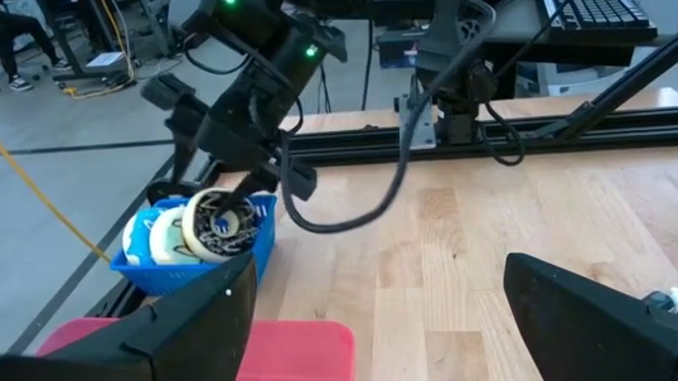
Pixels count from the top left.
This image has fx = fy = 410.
the depth at the dark donut located at (x=219, y=222) in centimeters? Leave out the unit.
42.7
sideways move needed to align with the dark donut located at (x=219, y=222) in centimeters? Leave out the unit. Use signs: + is left.
13.9
